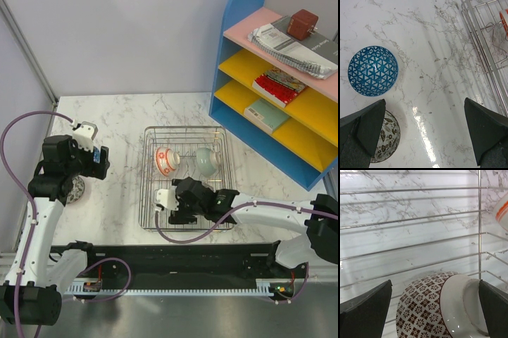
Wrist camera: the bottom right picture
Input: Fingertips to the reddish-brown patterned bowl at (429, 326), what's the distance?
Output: 1.5 inches
